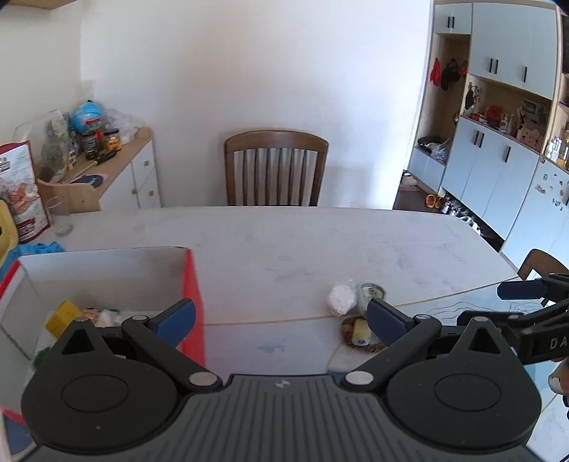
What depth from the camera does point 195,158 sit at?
113.2 centimetres

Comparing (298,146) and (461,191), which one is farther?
(461,191)

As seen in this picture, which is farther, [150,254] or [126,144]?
[126,144]

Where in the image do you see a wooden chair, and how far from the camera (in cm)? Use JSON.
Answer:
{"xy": [276, 167], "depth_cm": 117.4}

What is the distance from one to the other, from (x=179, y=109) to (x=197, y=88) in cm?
11.9

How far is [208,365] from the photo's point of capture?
0.936 ft

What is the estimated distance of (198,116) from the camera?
1.023 metres

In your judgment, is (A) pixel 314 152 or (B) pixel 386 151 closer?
(A) pixel 314 152

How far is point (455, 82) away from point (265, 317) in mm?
3249

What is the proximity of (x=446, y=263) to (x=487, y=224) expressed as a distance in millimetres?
2008

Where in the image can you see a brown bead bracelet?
(346,332)

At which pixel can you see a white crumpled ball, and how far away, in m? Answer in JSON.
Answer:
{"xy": [341, 299], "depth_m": 0.356}

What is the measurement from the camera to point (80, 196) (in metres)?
0.518

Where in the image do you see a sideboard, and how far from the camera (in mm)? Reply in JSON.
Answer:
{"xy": [117, 167], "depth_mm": 709}

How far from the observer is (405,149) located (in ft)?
4.241

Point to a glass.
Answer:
(59, 209)

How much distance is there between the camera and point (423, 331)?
0.262 ft

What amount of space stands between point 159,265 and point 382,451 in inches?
12.08

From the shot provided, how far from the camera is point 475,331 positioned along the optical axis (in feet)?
0.231

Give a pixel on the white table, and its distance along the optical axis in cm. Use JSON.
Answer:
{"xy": [302, 241], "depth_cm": 49.9}

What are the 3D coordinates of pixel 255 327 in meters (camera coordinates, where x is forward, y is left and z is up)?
(0.338, 0.035, -0.120)

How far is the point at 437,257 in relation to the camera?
49.0cm

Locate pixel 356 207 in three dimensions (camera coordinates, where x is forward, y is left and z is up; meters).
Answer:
(1.451, -0.419, 0.168)
